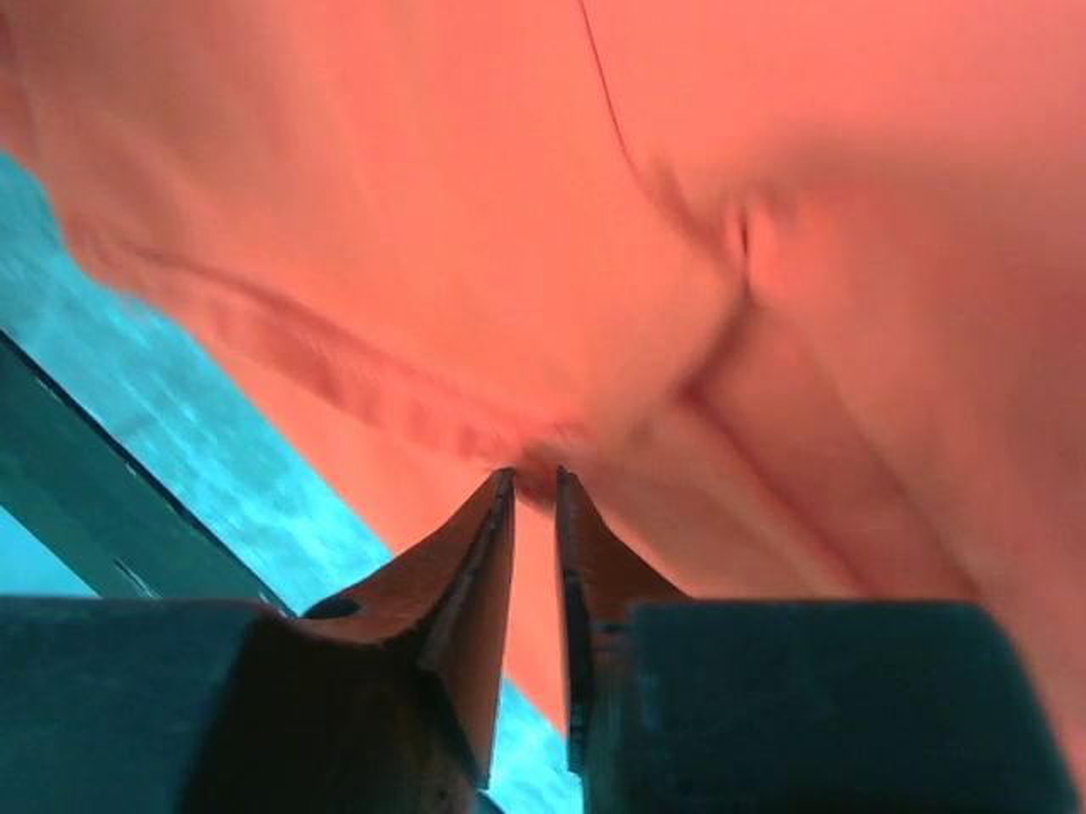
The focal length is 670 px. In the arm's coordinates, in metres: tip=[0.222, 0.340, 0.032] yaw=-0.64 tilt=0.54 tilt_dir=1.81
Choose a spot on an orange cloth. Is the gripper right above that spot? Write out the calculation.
Orange cloth: at (740, 262)
Going straight down, the gripper lands at: (550, 464)
Offset right in the picture ~ 0.037 m
Offset up in the picture ~ 0.055 m
Picture right, in the arm's axes = (cos(yaw), sin(yaw)) = (cos(-0.64), sin(-0.64)) = (0.802, -0.597)
Picture up, in the arm's axes = (-sin(yaw), cos(yaw)) = (0.597, 0.802)
Move = offset right * picture right + offset up * picture up = 0.037 * (0.802, -0.597) + 0.055 * (0.597, 0.802) = (0.063, 0.022) m
Target = tip + move = (0.222, 0.340) + (0.063, 0.022) = (0.285, 0.362) m
Length of the move = sqrt(0.063**2 + 0.022**2) = 0.067 m
Lined up (within 0.02 m)? 0.067 >= 0.02, so no
